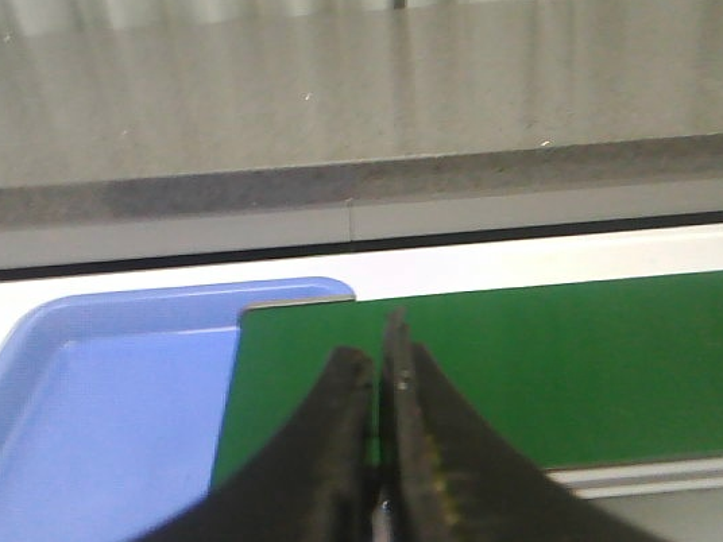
The distance between the lens and the point at <212, 193> is 58 cm.
The extra depth of the point at <298, 201> over the point at <644, 453> is 27 cm.
Subtracting the depth of the point at <600, 467> from that of the point at <583, 291> gives 11 cm.
Relative to the camera, the point at <356, 184> sits at a depth of 58 cm.
The depth of the point at <337, 494> is 7 cm.
